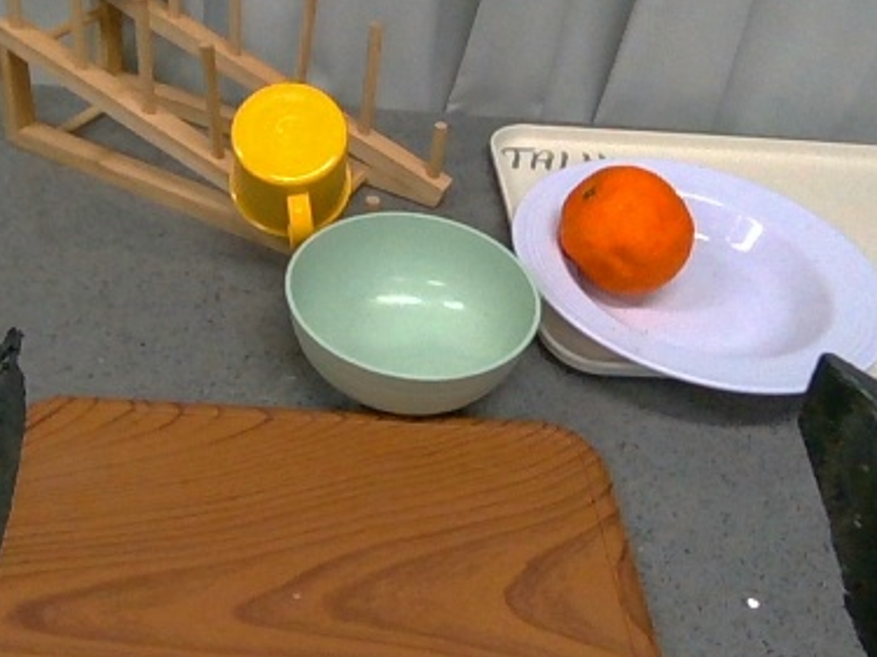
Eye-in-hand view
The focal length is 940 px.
Operator: Does this frame include the wooden board? Return JSON.
Robot: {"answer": true}
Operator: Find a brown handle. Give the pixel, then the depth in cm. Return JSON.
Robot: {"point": null, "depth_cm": null}
